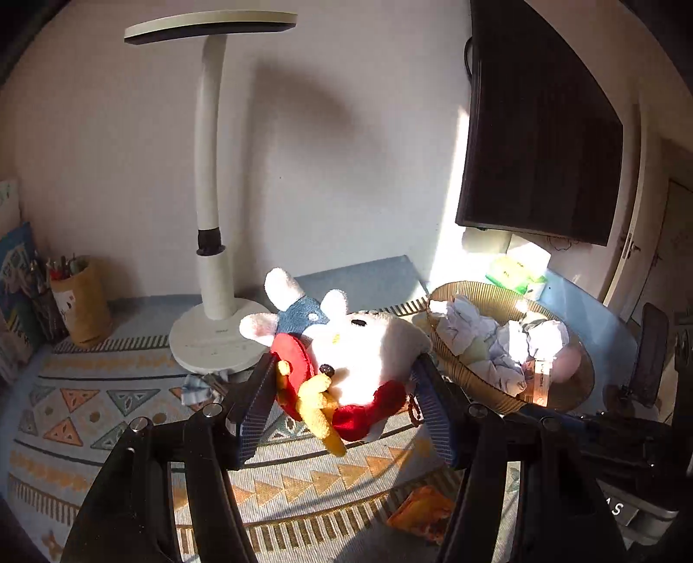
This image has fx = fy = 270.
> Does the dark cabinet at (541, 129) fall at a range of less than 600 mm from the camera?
yes
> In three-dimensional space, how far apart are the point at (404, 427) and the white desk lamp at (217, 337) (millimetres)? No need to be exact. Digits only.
254
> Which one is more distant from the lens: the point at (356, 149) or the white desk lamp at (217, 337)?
point at (356, 149)
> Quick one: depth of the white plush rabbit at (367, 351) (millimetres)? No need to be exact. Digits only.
98
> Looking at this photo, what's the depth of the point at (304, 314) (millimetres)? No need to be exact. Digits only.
120
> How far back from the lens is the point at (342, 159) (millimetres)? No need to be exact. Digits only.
374
